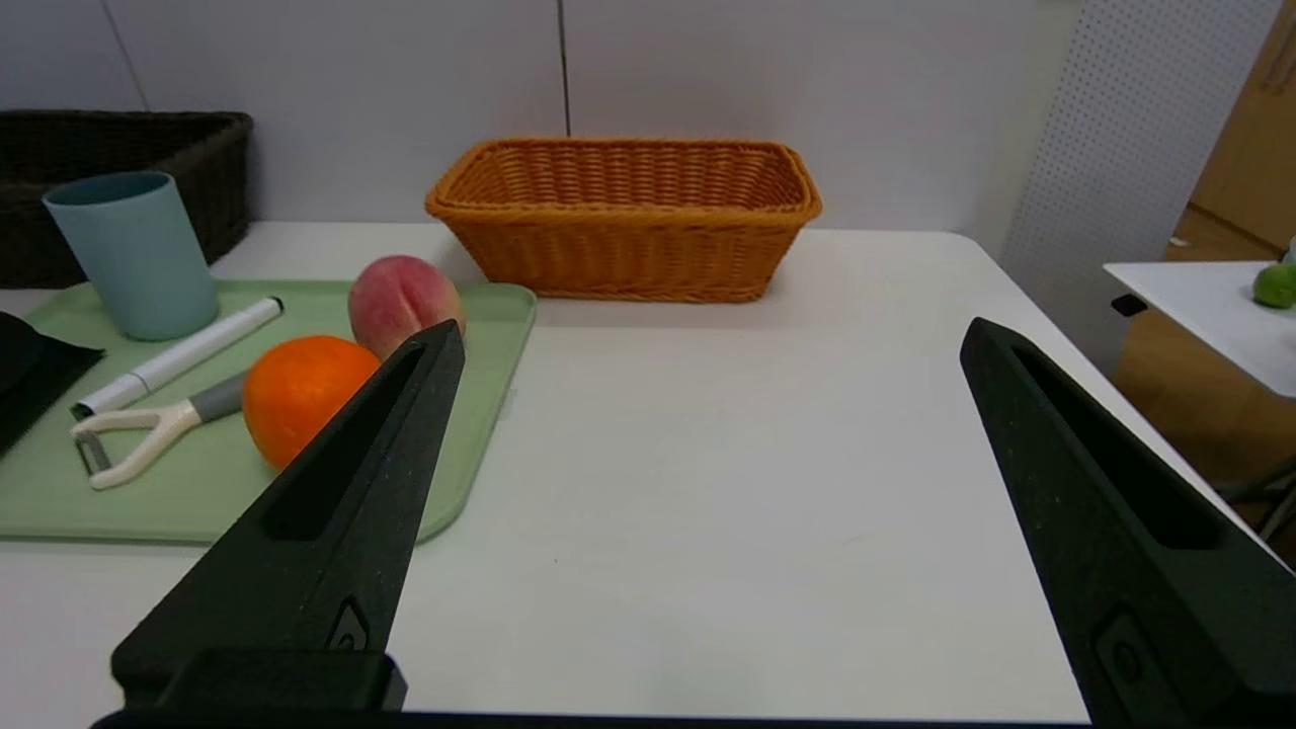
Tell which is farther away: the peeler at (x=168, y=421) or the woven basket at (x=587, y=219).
The woven basket is further away.
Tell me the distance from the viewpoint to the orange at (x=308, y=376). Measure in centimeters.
31.8 cm, roughly.
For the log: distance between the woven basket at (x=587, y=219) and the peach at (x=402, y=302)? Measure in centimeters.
About 13.6 cm apart.
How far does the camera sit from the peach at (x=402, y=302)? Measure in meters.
It's about 0.408 m away.
